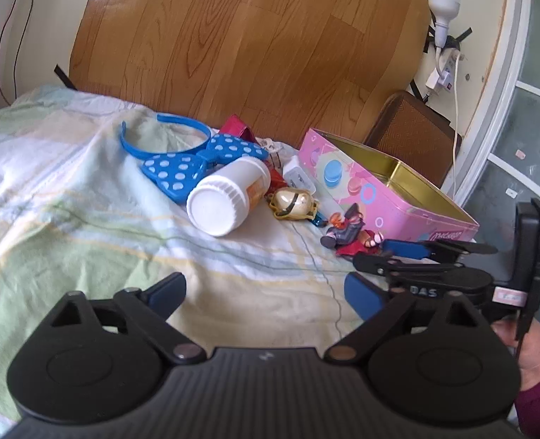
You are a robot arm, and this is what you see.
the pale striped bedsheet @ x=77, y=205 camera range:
18.5 cm
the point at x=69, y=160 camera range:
24.5 cm
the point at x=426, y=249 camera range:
25.7 cm
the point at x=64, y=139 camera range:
28.0 cm
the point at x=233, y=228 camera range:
23.6 cm
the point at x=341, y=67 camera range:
49.4 cm
